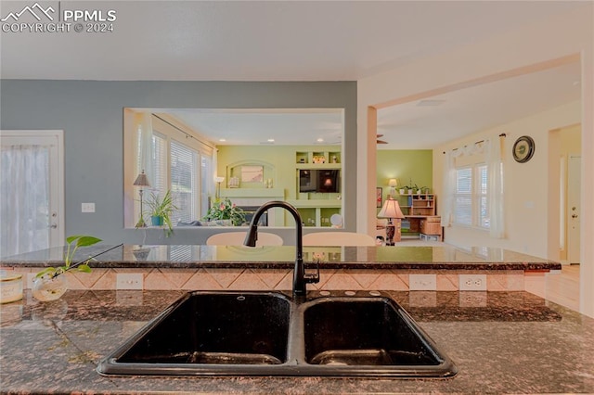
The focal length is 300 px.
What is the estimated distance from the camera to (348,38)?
256cm

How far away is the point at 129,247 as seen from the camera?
1545 millimetres

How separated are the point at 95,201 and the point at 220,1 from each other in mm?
2784

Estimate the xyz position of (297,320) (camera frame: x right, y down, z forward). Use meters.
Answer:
(0.00, 0.35, 0.87)

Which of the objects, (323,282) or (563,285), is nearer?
(323,282)

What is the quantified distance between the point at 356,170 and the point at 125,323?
306 cm

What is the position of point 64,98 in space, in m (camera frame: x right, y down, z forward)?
(-2.75, -1.17, 3.59)

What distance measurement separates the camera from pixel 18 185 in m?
3.56

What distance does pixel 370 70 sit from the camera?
10.6ft

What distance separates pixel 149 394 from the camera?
543 mm

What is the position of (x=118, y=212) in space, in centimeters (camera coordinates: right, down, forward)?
(-213, 18, 361)

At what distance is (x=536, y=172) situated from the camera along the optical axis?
16.2 feet

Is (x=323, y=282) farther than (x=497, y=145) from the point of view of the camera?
No

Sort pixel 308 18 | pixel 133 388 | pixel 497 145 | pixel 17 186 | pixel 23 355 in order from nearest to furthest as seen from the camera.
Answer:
pixel 133 388, pixel 23 355, pixel 308 18, pixel 17 186, pixel 497 145

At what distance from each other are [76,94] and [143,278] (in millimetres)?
3508

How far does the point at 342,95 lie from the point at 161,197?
318 centimetres

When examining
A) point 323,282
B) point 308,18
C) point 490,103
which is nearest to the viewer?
point 323,282

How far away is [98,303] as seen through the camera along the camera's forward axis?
101cm

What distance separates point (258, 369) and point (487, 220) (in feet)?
22.9

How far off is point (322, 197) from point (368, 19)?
20.1ft

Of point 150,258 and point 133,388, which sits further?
point 150,258

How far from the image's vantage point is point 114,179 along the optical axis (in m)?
3.61

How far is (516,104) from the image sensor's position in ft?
14.5
